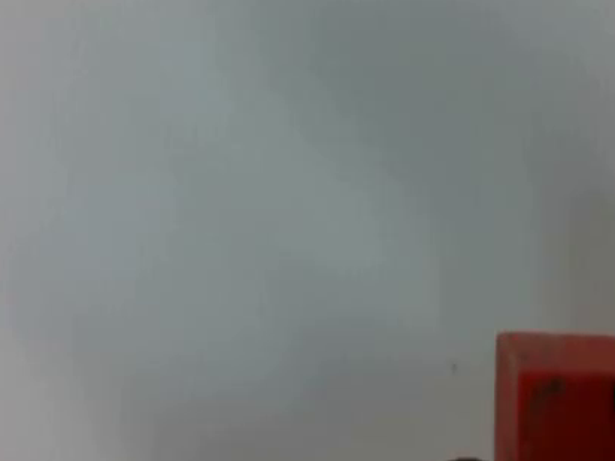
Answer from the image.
### Find out if pixel (611, 430) is farther than 15 cm from the camera
Answer yes or no.
No.

### What's the range from the camera to pixel (15, 422)? No need to be exact.
It's roughly 20 cm from the lens.

### From this vantage point, how far off is pixel (524, 261)? No need to be exact.
Approximately 19 cm.

### How far away does pixel (466, 3) sit from the point where this was shot? No need to be exact.
20 cm or so.

